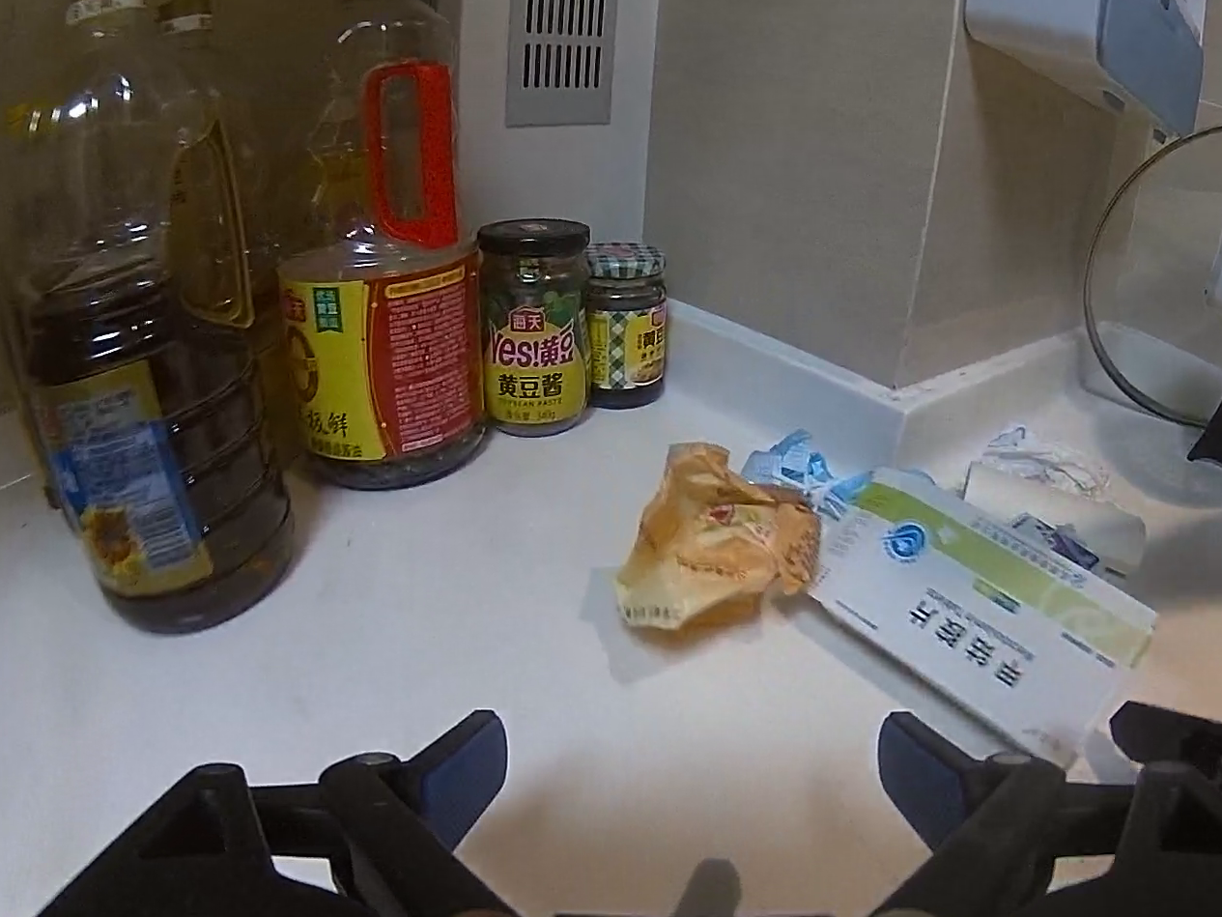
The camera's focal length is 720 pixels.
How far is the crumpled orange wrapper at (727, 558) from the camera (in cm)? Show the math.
Real span: about 6.8 cm
Opposite edges: (639, 522), (802, 589)
Apparent span = sqrt((802 - 639)^2 + (589 - 522)^2) = 176 px
Depth = focal length * real span / apparent span = 720 * 6.8 / 176 = 27.8 cm
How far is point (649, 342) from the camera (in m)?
0.45
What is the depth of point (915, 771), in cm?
11.6
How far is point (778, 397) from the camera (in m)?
0.44
